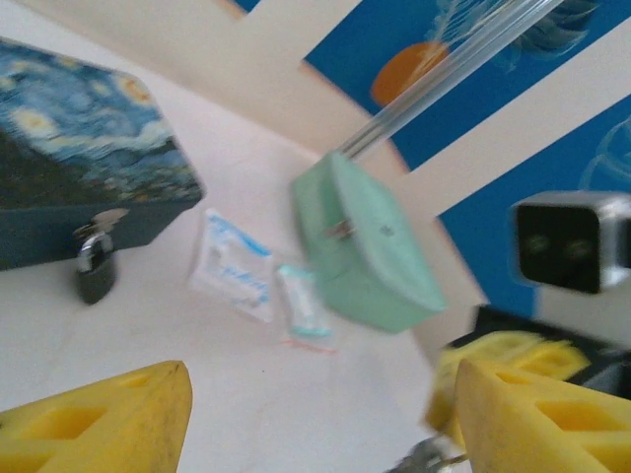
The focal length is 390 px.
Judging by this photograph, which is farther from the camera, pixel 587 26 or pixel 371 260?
pixel 587 26

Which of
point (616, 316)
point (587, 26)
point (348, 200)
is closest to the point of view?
point (616, 316)

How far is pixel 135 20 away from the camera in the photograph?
0.47 meters

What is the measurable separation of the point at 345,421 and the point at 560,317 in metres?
0.29

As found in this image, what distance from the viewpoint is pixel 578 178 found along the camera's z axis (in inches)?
25.06

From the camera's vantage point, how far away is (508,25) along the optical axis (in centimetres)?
70.1

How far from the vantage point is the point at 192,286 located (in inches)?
13.84

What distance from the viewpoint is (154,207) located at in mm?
273

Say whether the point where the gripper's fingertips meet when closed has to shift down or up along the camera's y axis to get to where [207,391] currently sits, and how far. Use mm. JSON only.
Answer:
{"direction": "down", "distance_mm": 88}

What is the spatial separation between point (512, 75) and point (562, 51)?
0.273 feet

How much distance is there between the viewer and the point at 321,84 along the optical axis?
683mm

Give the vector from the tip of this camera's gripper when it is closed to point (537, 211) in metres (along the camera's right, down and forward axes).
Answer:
(0.100, -0.046, 0.083)

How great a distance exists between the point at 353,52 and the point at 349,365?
500mm

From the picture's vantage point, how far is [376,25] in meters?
0.62

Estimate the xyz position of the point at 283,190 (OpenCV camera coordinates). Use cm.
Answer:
(-5.1, -7.0, 60.3)

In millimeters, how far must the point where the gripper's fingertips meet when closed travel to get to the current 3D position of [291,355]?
324

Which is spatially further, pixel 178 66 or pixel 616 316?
pixel 178 66

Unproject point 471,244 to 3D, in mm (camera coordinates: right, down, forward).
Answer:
(289, 17, 717)

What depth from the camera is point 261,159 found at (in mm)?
607

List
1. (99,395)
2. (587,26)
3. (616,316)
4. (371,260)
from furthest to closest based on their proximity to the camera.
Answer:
(587,26), (371,260), (616,316), (99,395)

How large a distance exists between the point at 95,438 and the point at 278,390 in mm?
321

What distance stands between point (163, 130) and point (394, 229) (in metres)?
0.41

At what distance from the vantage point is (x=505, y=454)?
0.07m

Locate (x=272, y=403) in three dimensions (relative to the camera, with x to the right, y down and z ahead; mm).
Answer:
(-39, 151, 347)

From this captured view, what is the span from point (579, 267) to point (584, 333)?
0.03 metres

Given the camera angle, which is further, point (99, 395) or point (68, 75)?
point (68, 75)

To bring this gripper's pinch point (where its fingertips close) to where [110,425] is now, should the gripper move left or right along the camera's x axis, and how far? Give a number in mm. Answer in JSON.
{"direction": "left", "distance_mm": 36}
